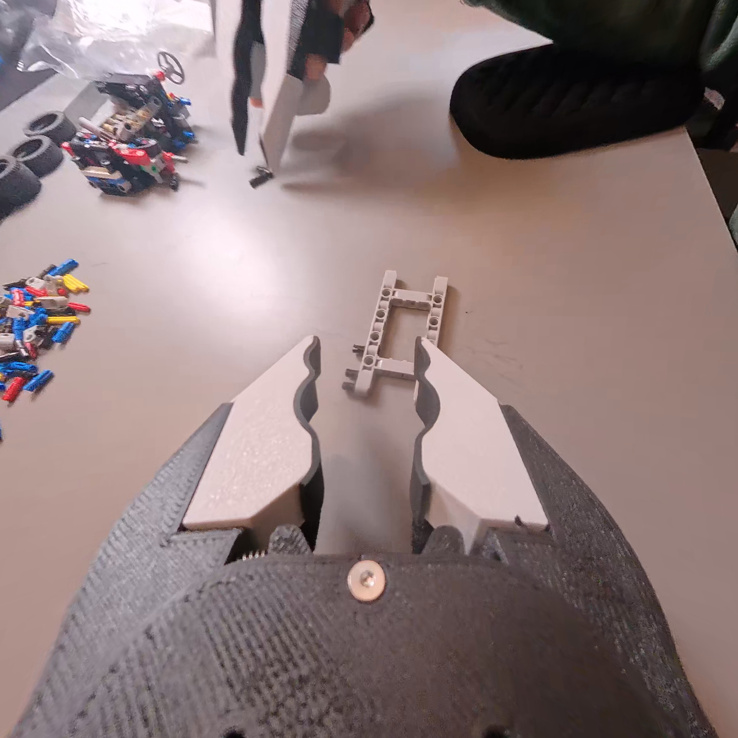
Q: How far from the camera would you say point (232,521) is in m? Tell me briefly.
A: Roughly 0.062 metres from the viewpoint.
Q: How far from the camera would you say point (664,434) is in m? Tell me briefly.
A: Roughly 0.153 metres from the viewpoint.
Q: How far from the camera would you say point (697,338) is in m? Tell me briefly.
A: Roughly 0.171 metres from the viewpoint.
Q: How far from the camera would you say point (415,618) is in m? Tell me briefly.
A: Roughly 0.046 metres from the viewpoint.
Q: How far from the camera would you say point (80,532) is in m? Tell me briefly.
A: Roughly 0.159 metres from the viewpoint.
Q: How far from the camera would you say point (345,475) is in m? Tell me briefly.
A: Roughly 0.159 metres from the viewpoint.
Q: I'd like to know the distance between point (80,532) and point (345,475). Use m. Tell me briefly.
A: They're about 0.139 metres apart.
